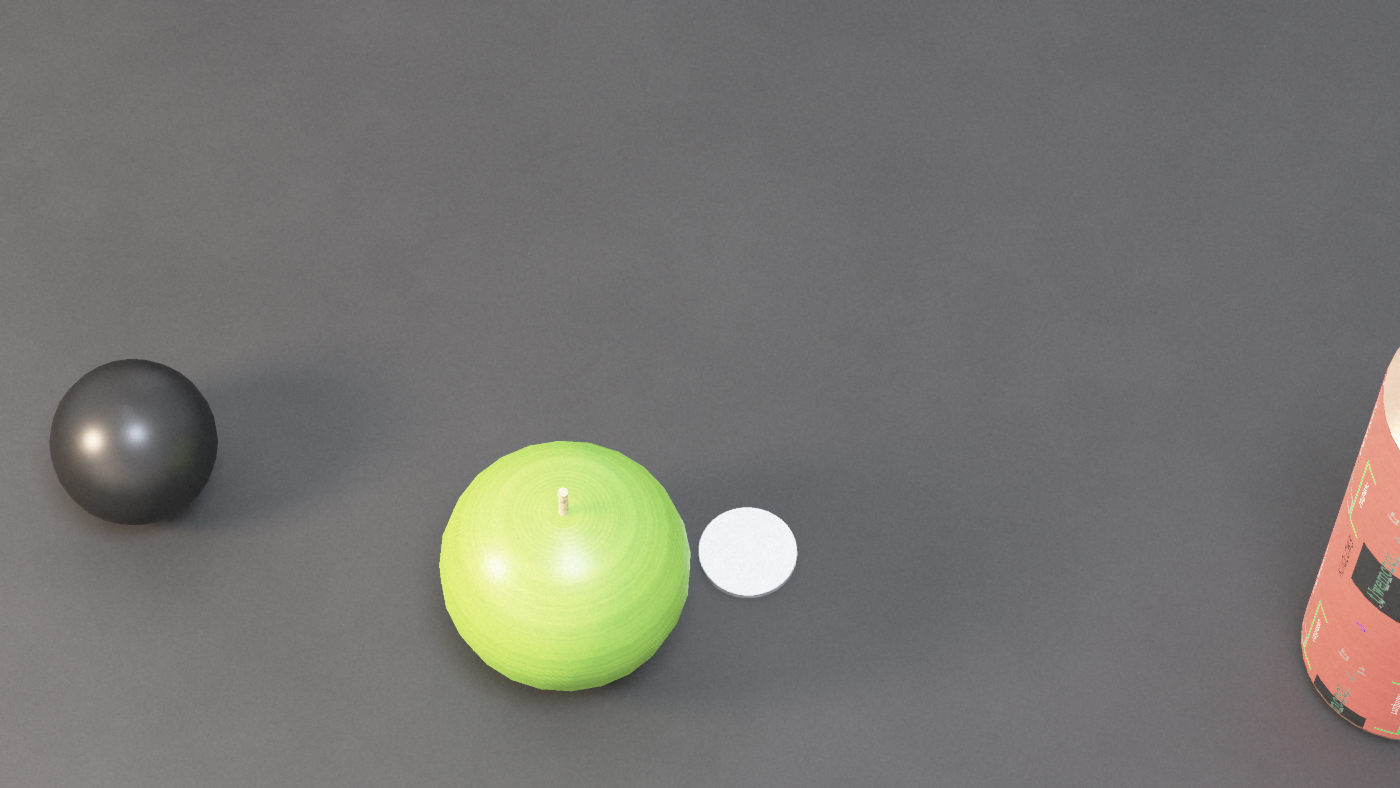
The coin at (747, 552) lies at roughly 1.007 m from the camera.
From the ball at (133, 442) to pixel (642, 530) it is 0.132 m.
Depth comparison of pixel (873, 11) and pixel (629, 564): the farther is pixel (873, 11).
The ball at (133, 442) has a depth from the camera of 0.977 m.
The distance of pixel (753, 580) from the coin at (747, 552) is about 0.008 m.
Straight-line distance, pixel (1392, 274) to pixel (126, 206): 0.345 m.
